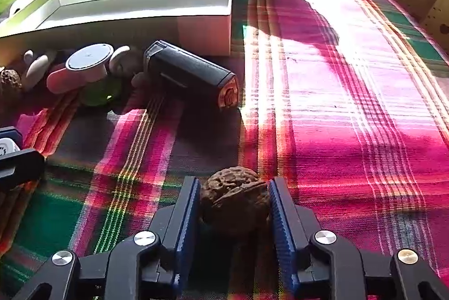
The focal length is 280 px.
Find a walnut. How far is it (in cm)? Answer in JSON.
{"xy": [234, 196], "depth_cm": 10.5}
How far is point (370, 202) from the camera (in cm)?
12.2
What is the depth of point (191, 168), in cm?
14.0
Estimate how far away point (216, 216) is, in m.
0.106
